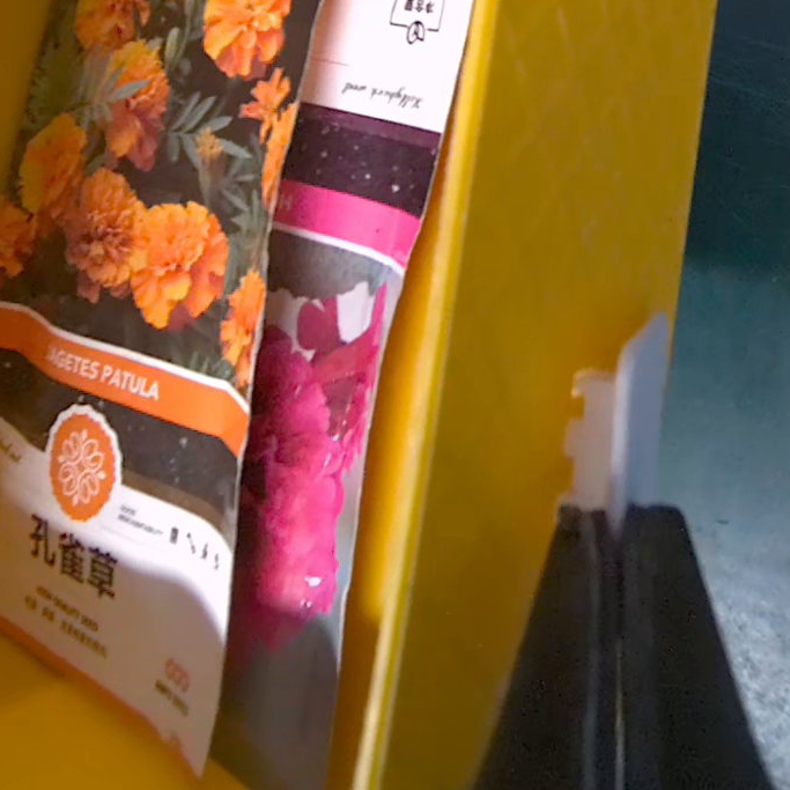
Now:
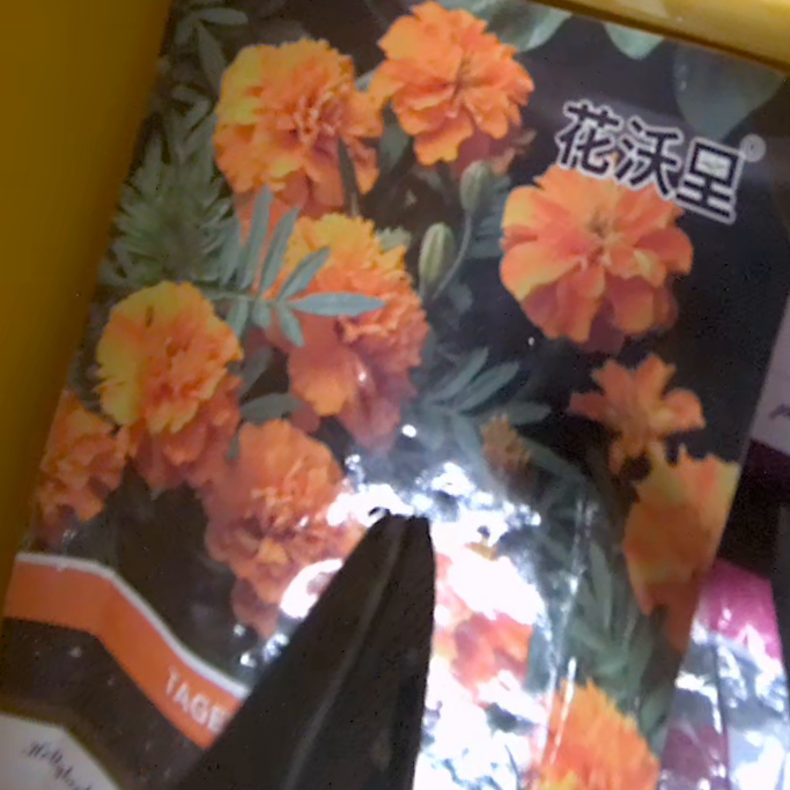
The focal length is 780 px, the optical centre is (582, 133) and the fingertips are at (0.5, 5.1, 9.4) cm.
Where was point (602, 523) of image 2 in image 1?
[256, 176]
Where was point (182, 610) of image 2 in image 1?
[54, 303]
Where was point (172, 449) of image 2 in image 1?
[53, 210]
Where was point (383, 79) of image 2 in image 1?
out of view
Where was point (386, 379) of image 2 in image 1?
[149, 124]
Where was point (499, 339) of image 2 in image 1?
[205, 85]
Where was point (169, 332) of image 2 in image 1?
[55, 146]
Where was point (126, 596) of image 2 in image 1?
[32, 315]
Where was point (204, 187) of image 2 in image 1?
[71, 53]
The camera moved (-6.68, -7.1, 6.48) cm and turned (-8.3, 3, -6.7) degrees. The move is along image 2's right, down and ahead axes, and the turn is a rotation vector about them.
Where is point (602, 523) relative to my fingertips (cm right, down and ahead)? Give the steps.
Match in image 1: (256, 176)
Lens distortion: small
With the camera's turn undone = (256, 176) rotated by (8.3, -3, 6.7) degrees = (209, 21)
Shift in y = 21 - 523 = -502 px
Pixels from centre = 21 - 133 = -112 px
Depth = (focal length × move down - pixels from centre × move ahead) / shift = (780 × (-7.1) - (-112) × 6.48) / (-502) = (-5538 - (-725.76)) / (-502) = -4812.24 / (-502) = 9.6 cm
Right of the camera ≈ 0.2 cm
Down from the camera ≈ 4.5 cm
Offset = (right, down, depth) - fingertips = (0.2, 4.5, 9.6) - (0.5, 5.1, 9.4) = (-0.3, -0.6, 0.2) cm
Between the fingers? yes
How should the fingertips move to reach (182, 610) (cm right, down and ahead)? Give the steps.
Match in image 1: (54, 303)
Lens distortion: small
With the camera's turn undone = (54, 303) rotated by (8.3, -3, 6.7) degrees = (-9, 126)
Shift in y = 126 - 610 = -484 px
Pixels from centre = 126 - 133 = -7 px
Depth = (focal length × move down - pixels from centre × move ahead) / shift = (780 × (-7.1) - (-7) × 6.48) / (-484) = (-5538 - (-45.36)) / (-484) = -5492.64 / (-484) = 11.3 cm
Right of the camera ≈ -5.8 cm
Down from the camera ≈ 6.5 cm
Offset = (right, down, depth) - fingertips = (-5.8, 6.5, 11.3) - (0.5, 5.1, 9.4) = (-6.3, 1.4, 1.9) cm
Between the fingers? no
